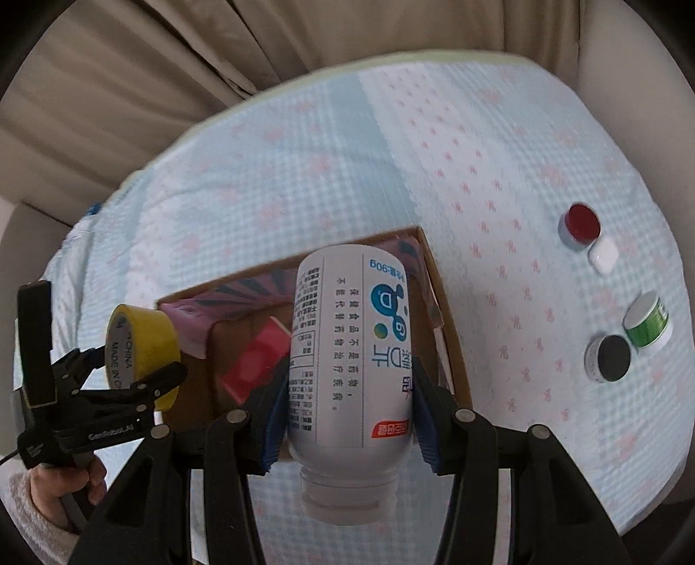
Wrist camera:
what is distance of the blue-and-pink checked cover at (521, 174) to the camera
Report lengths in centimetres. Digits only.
28.4
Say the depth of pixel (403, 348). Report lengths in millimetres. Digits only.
104
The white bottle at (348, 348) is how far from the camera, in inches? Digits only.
3.8
